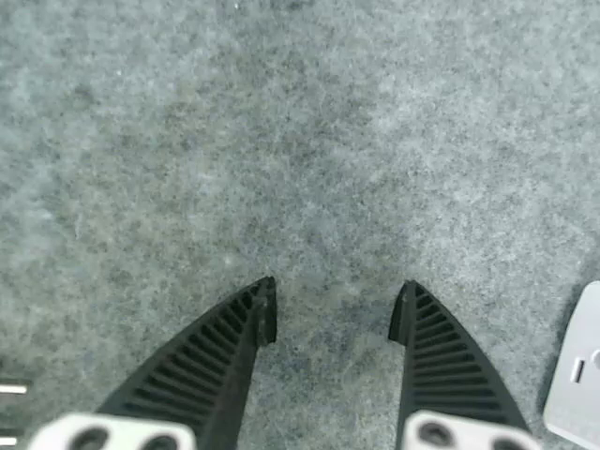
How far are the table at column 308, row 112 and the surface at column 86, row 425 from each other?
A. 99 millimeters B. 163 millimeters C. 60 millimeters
A.
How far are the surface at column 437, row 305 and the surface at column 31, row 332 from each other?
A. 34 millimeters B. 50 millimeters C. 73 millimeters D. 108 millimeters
D.
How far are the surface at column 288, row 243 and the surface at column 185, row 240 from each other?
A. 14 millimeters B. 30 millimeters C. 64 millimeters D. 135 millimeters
B.
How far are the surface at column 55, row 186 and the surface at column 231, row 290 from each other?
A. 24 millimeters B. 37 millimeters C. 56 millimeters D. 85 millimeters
C.
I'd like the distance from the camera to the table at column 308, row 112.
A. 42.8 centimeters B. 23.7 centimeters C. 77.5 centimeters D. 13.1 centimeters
D.
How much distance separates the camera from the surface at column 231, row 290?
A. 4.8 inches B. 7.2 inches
A.
